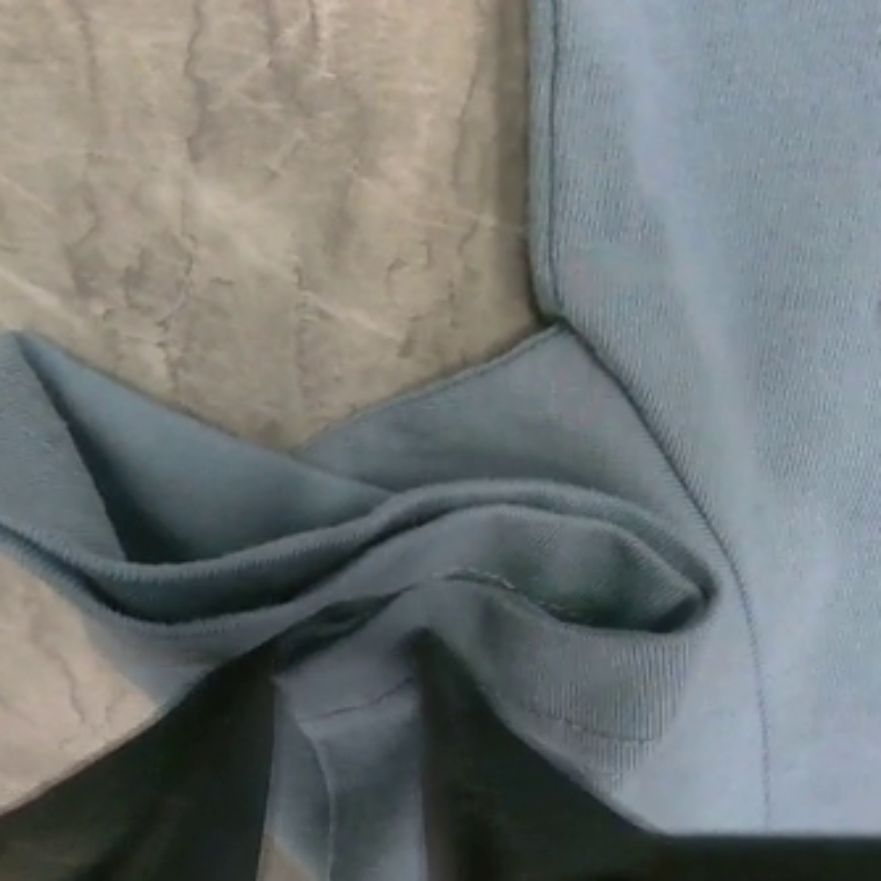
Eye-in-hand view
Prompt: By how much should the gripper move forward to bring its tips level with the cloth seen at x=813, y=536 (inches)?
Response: approximately 0.5 inches

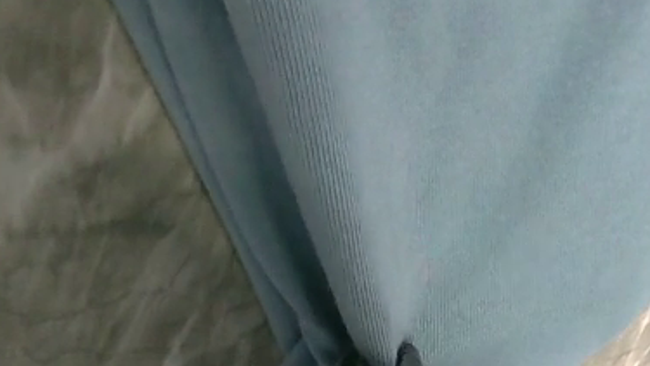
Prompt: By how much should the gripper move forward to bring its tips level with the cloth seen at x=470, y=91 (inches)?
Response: approximately 1.9 inches

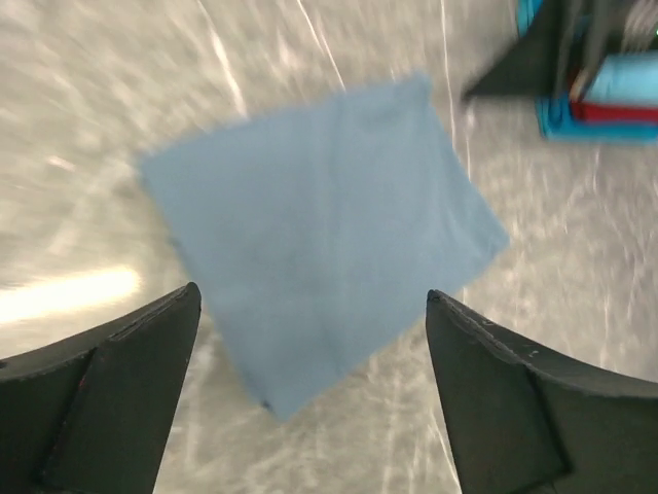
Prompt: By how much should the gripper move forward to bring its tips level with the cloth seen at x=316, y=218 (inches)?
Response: approximately 6.9 inches

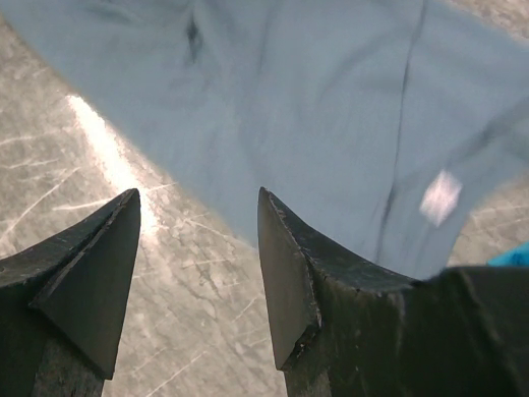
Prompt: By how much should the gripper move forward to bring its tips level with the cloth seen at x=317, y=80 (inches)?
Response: approximately 7.9 inches

